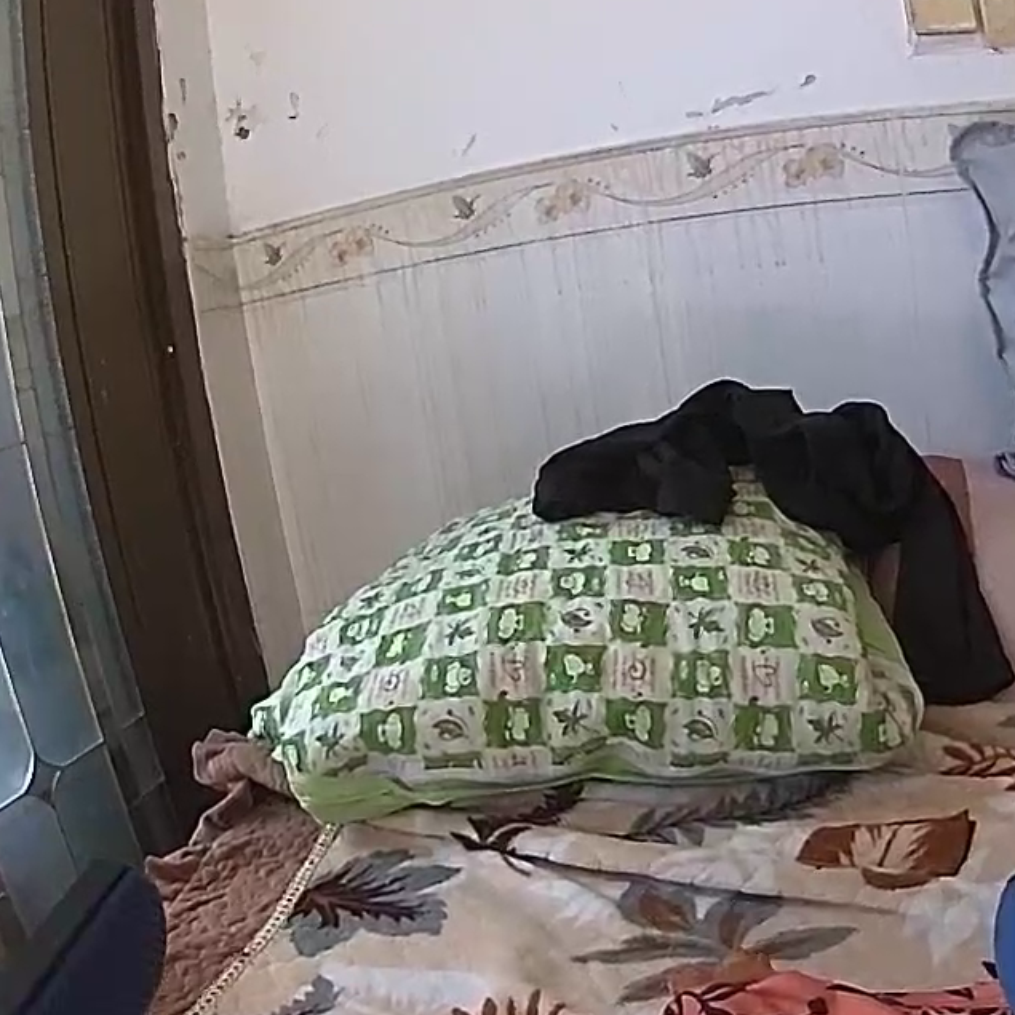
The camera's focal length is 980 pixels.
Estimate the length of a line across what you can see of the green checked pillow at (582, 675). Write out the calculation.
True size ≈ 21.5 cm
Endpoints: (567, 523), (593, 779)
Apparent size = √((593 − 567)² + (779 − 523)²) = 257 px
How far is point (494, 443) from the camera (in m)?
1.233
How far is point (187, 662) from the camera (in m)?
1.239
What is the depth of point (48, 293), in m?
1.000
